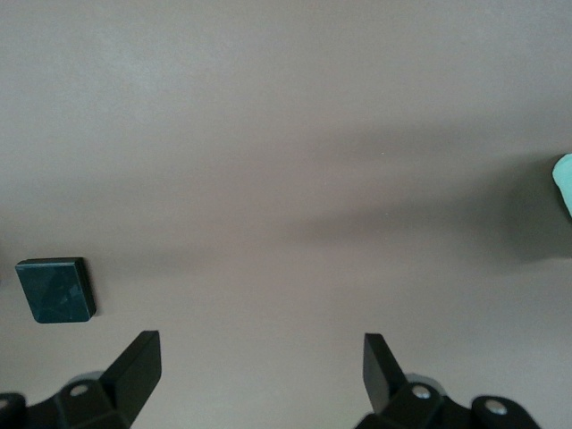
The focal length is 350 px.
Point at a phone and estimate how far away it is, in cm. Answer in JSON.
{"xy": [56, 288], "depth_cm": 41.5}
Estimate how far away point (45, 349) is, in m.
0.465
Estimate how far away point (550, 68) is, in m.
0.341
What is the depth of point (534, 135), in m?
0.362
